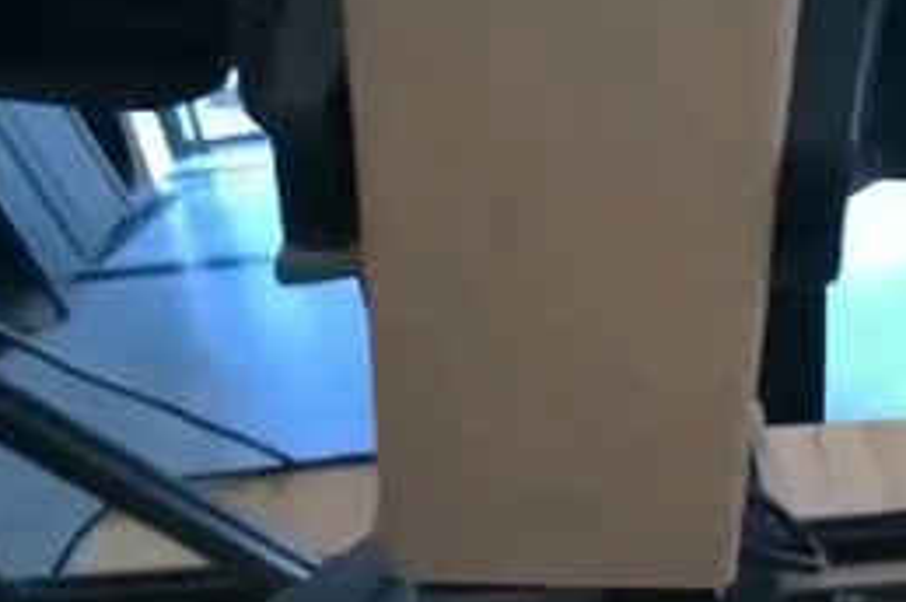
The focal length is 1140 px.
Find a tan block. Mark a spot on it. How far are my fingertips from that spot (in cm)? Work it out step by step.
Where the fingertips would meet: at (679, 572), depth ≈ 10.9 cm
Tan block: at (564, 166), depth ≈ 8.1 cm
Ahead = object depth − fingertip depth = 8.1 − 10.9 = -2.8 cm
Right of the fingertips ≈ -1.1 cm
Down from the fingertips ≈ -3.4 cm
Straight-line distance = √(ahead² + right² + down²) = √((-2.8)² + (-1.1)² + (-3.4)²) = 4.5 cm
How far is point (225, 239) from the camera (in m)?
3.291
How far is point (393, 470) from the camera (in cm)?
9.3
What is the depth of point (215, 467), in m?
0.771
